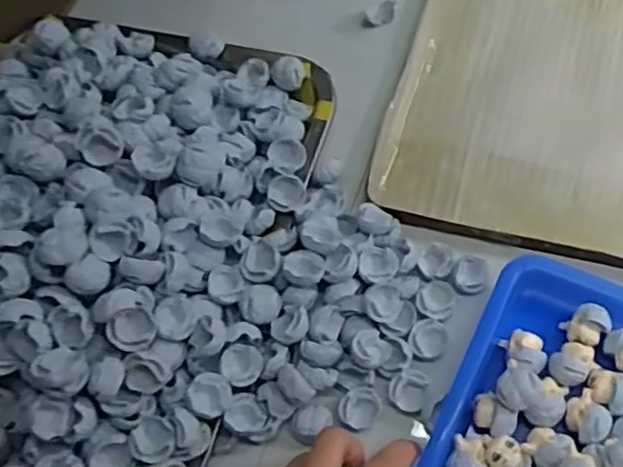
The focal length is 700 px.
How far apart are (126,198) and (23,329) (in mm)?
84

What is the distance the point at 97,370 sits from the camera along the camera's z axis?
0.389 metres

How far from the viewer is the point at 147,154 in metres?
0.430

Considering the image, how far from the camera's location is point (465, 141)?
1.538 feet

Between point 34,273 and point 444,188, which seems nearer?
point 34,273

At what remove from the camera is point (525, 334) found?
39.3cm

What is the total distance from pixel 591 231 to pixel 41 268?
31.6cm

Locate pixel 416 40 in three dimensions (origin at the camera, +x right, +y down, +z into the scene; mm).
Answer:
(80, -143, 517)

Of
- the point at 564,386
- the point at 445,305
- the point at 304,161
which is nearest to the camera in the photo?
the point at 564,386

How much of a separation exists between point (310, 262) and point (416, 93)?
160mm

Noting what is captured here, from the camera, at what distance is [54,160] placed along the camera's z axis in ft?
1.416

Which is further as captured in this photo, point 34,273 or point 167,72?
point 167,72

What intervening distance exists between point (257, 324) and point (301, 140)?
13.2 centimetres

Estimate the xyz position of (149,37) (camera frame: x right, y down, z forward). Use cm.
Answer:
(-11.1, -14.1, 54.5)

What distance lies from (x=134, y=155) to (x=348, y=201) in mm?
130

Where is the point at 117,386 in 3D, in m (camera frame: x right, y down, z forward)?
(-0.096, 0.080, 0.391)

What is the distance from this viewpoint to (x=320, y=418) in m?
0.408

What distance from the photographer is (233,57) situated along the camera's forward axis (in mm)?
543

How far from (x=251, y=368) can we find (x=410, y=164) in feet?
0.560

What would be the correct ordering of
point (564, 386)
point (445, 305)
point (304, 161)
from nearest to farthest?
point (564, 386)
point (445, 305)
point (304, 161)

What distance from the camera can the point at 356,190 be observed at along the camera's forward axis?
47.2cm

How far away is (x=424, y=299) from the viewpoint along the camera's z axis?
426 millimetres
